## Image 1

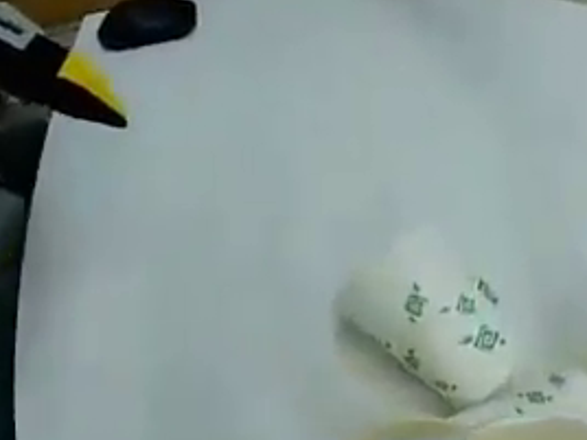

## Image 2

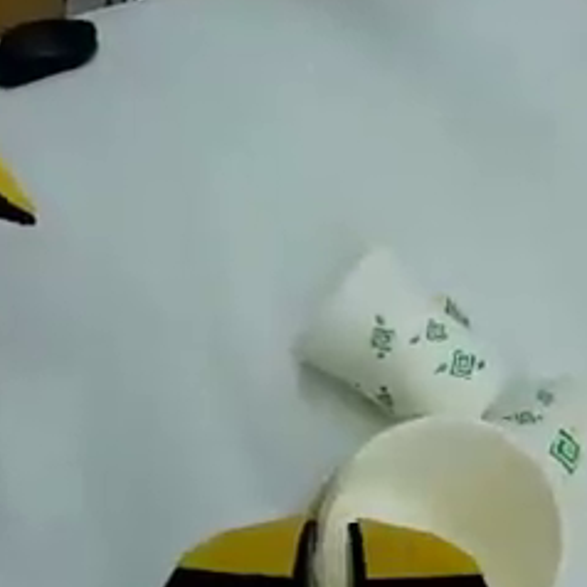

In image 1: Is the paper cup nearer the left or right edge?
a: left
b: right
b
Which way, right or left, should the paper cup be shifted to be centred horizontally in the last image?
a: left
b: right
a
